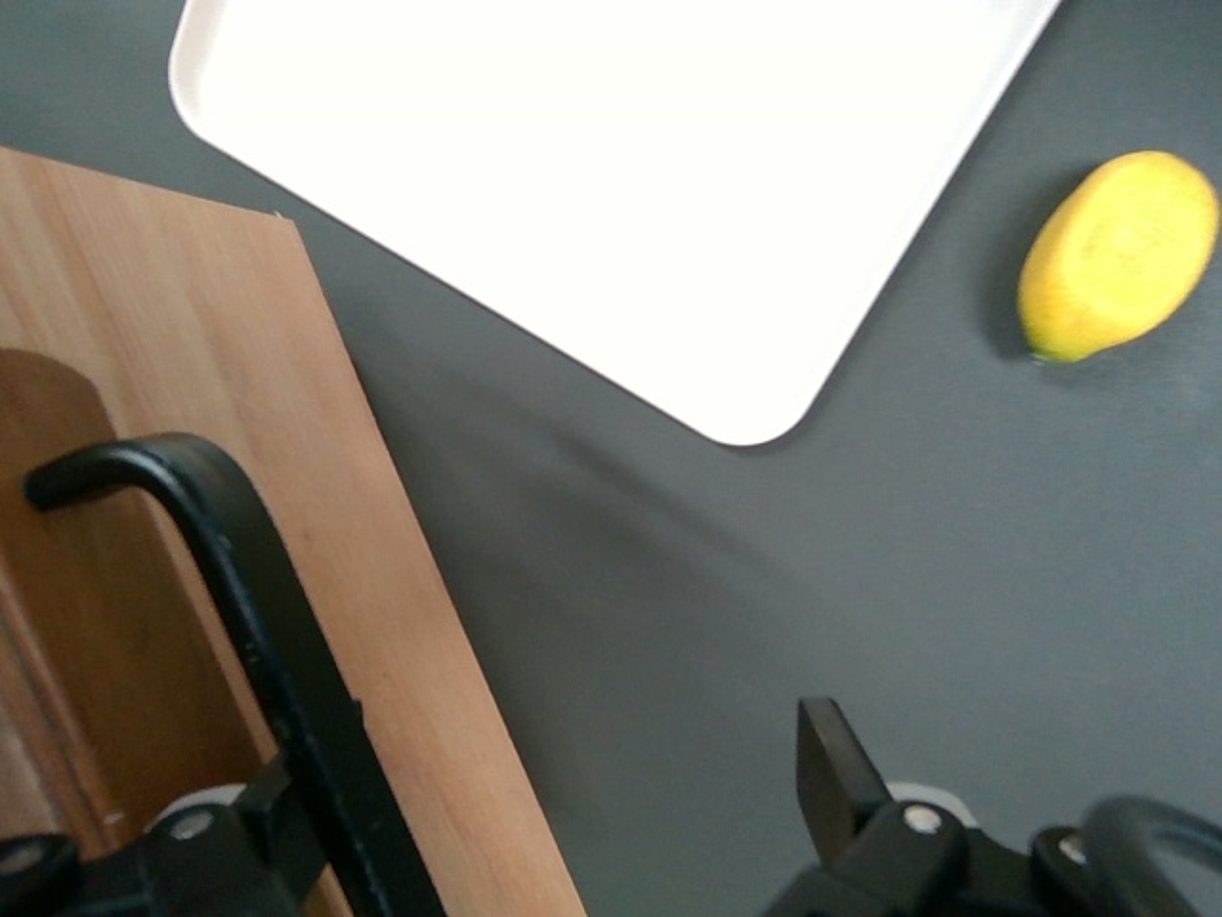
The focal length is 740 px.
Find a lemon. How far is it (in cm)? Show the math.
Pixel: (1121, 253)
Edge pixels: (1060, 205), (1169, 315)
Apparent span = √((1169 − 1060)² + (315 − 205)²) = 155 px
True span ≈ 5.9 cm
Distance = focal length × true span ÷ apparent span = 740 × 5.9 ÷ 155 = 28.2 cm
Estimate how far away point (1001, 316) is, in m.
0.33
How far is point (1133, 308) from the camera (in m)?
0.28
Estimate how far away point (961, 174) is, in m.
0.32
